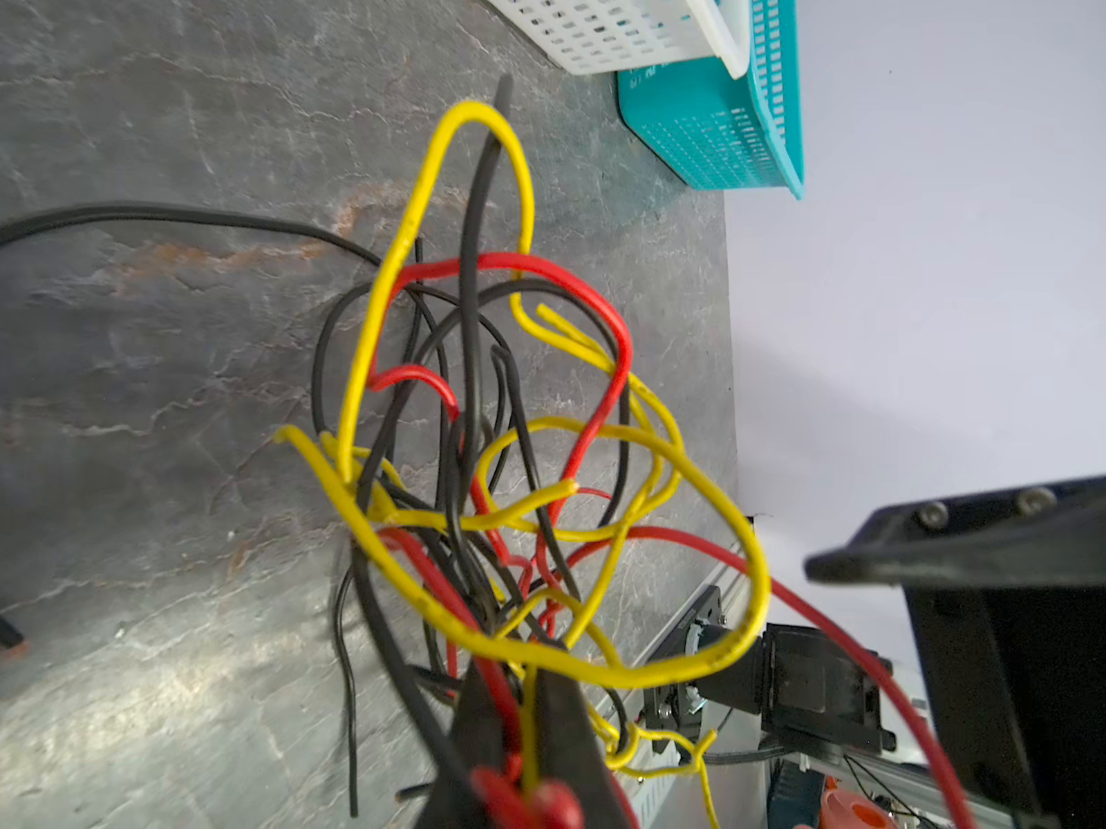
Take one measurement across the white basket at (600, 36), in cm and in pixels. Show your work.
Actual span ≈ 12.8 cm
Opposite edges: (531, 39), (750, 39)
Span in the image = 750 - 531 = 219 px
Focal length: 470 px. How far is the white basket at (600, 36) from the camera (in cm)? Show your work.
Depth = focal length * actual span / span in the image = 470 * 12.8 / 219 = 27.5 cm
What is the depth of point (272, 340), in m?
0.160
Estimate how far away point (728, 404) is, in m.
0.625
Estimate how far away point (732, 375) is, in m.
0.645
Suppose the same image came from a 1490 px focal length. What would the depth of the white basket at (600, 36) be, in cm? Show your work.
Depth = focal length * actual span / span in the image = 1490 * 12.8 / 219 = 87.1 cm
